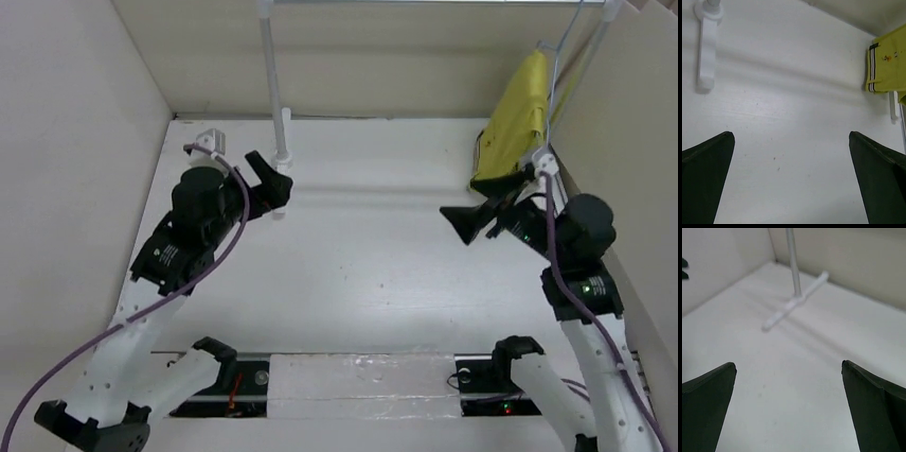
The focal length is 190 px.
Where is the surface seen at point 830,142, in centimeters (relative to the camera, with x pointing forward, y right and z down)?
(56.6, 10.9, 9.2)

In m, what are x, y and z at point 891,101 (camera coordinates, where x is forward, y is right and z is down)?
(0.766, 0.396, -0.044)

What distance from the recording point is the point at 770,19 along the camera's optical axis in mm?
555

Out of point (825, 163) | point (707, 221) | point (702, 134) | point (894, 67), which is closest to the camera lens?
point (707, 221)

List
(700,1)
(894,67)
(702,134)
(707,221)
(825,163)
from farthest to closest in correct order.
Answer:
(894,67) > (825,163) > (700,1) > (702,134) > (707,221)

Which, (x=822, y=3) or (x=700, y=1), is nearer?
(x=700, y=1)

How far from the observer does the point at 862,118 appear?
66.6cm

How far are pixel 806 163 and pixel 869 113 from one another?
0.33m

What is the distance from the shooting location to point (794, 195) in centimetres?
46.7

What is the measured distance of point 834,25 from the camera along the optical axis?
702 millimetres

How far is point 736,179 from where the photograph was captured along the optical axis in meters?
0.41

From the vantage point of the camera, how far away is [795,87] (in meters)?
0.55

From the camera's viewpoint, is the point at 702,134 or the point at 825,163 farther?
the point at 825,163

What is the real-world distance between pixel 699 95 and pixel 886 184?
0.41 meters

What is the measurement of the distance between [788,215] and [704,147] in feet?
1.34

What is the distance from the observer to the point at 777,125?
48.7 centimetres

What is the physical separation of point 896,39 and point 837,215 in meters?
0.58

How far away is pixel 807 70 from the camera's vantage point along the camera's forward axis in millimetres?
581

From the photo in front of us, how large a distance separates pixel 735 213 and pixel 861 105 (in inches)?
20.26

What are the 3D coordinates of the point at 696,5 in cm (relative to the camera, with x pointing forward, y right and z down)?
(44.6, -22.5, -24.5)

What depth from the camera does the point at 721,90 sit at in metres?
0.43

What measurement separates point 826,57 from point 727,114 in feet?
1.24

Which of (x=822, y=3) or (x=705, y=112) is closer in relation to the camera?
(x=705, y=112)
